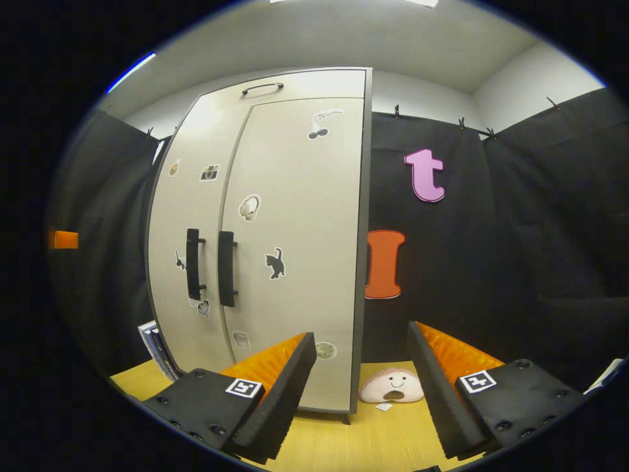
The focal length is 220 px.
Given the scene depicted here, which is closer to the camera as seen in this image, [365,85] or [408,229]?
[365,85]

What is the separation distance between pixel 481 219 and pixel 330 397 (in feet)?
3.366

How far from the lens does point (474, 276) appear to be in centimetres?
75.7

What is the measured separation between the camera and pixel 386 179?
88.7cm

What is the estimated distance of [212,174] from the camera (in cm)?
37.2

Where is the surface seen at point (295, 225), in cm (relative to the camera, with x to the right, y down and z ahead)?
(-3.2, -1.9, 35.2)

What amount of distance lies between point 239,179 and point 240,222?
0.093 meters

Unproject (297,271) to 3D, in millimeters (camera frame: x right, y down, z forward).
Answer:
(-29, 66, 346)

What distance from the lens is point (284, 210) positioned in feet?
1.165

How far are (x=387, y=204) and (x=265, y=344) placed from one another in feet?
2.577

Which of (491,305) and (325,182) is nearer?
(325,182)

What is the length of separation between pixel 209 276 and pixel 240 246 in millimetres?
92

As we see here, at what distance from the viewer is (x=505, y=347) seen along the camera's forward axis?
1.750 ft

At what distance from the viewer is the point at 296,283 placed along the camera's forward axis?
13.57 inches

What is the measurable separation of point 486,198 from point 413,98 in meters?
0.881

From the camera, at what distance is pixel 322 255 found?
1.136ft

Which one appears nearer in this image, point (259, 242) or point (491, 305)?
point (259, 242)

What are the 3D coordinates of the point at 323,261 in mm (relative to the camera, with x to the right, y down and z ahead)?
(14, 49, 345)

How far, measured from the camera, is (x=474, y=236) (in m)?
0.776

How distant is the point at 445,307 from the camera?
782 mm

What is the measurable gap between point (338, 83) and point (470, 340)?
1.317 metres
